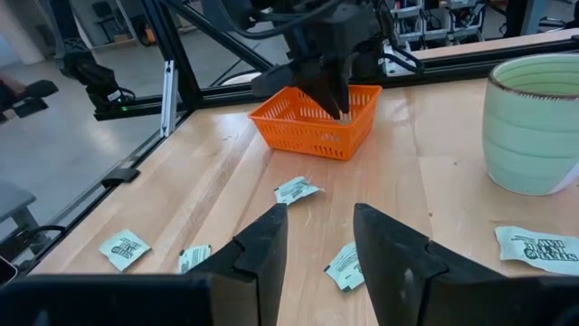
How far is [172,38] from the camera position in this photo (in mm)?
546

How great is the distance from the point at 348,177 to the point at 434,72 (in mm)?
276

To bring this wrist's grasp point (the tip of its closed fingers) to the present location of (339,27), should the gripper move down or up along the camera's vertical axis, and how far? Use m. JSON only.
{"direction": "up", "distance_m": 0.155}

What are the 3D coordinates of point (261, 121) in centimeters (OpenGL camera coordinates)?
(-4.0, 5.7, -39.0)

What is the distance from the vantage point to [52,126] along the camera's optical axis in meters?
3.199

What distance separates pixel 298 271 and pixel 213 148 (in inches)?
10.92

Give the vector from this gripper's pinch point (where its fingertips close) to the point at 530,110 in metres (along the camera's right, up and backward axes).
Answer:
(0.165, 0.059, -0.104)

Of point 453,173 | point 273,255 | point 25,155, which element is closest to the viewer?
point 273,255

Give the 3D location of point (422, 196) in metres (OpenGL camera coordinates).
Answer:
(0.131, -0.031, -0.290)

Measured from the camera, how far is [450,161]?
0.322m

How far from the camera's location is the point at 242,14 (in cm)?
28.4

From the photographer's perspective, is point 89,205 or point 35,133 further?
point 35,133

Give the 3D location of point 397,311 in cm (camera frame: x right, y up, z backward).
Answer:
(2.6, -3.6, -7.2)

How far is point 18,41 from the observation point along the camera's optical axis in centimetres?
409.1

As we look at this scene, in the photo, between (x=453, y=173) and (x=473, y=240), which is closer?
(x=473, y=240)

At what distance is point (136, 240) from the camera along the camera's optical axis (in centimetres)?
32.3

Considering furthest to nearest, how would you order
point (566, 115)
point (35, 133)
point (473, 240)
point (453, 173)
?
1. point (35, 133)
2. point (453, 173)
3. point (473, 240)
4. point (566, 115)

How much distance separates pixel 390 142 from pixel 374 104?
0.056m

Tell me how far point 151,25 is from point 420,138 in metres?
0.499

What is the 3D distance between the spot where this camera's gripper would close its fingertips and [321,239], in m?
0.173

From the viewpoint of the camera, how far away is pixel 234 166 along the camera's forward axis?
0.409m

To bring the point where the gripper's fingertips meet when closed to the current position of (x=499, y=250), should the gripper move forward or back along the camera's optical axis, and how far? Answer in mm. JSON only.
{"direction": "forward", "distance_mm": 118}

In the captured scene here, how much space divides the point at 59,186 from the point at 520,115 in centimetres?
261.5

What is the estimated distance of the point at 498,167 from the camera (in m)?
0.263

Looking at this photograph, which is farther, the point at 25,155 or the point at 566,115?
the point at 25,155

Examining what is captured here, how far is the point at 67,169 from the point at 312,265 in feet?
8.844

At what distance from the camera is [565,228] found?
0.230m
